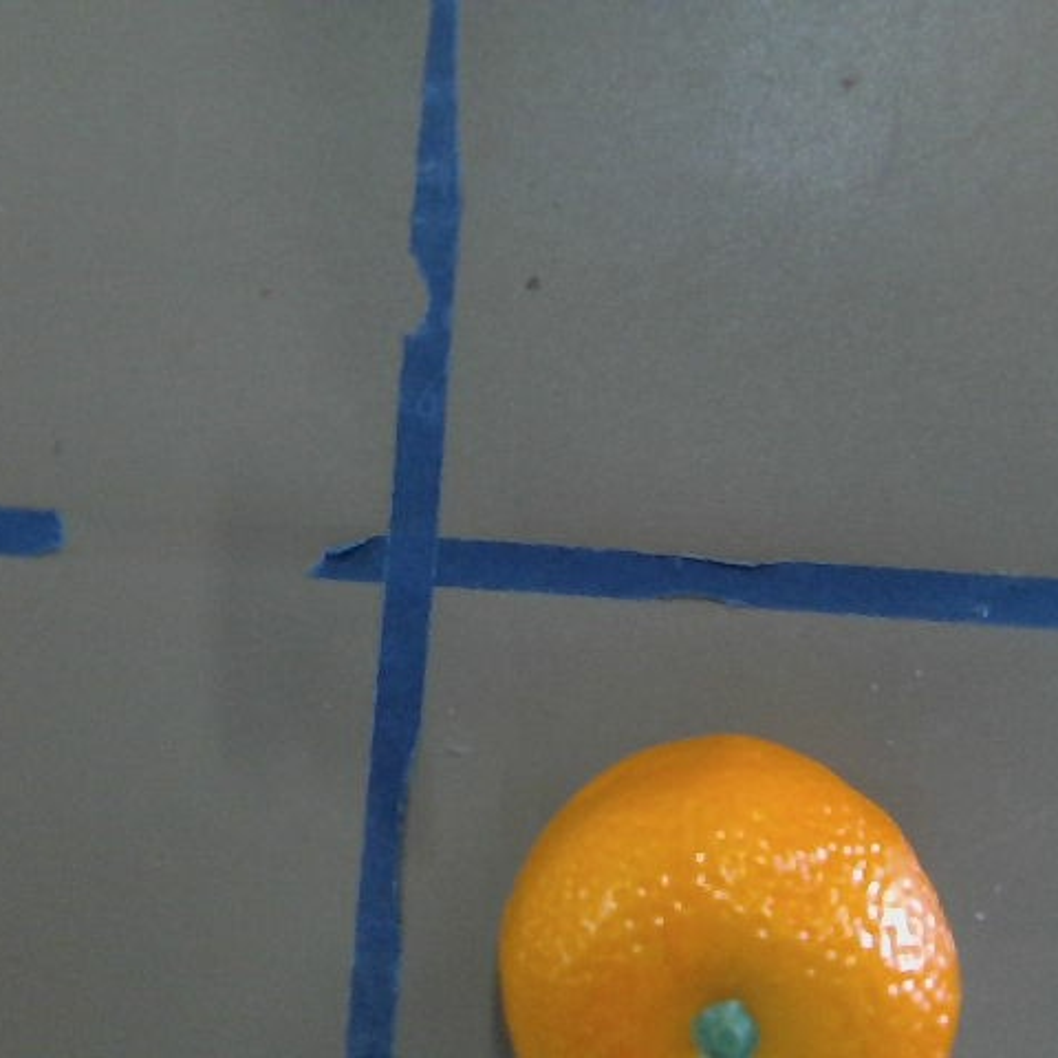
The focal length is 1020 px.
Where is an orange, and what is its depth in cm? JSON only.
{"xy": [719, 902], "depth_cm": 15.0}
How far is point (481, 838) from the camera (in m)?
0.20
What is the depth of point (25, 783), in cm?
20.6
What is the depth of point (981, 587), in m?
0.20
